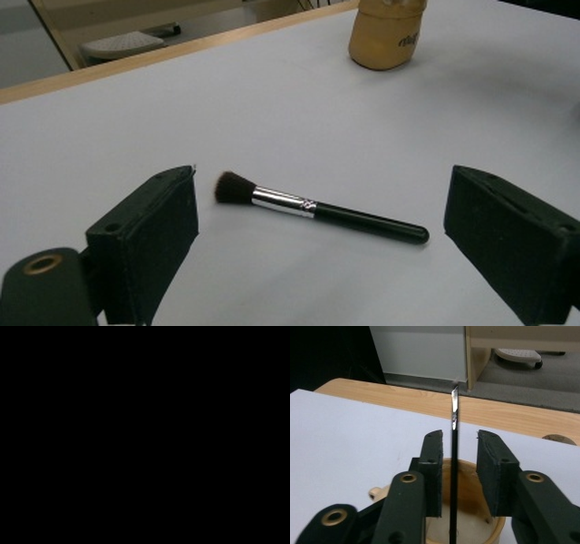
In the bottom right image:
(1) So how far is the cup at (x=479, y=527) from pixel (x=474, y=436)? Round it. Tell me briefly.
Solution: Looks like 13 cm.
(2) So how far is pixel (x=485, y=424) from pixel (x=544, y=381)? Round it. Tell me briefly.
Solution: Looks like 138 cm.
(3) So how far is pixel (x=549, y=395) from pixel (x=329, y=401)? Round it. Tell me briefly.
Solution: Looks like 136 cm.
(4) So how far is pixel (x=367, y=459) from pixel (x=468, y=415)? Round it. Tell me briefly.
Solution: Looks like 18 cm.
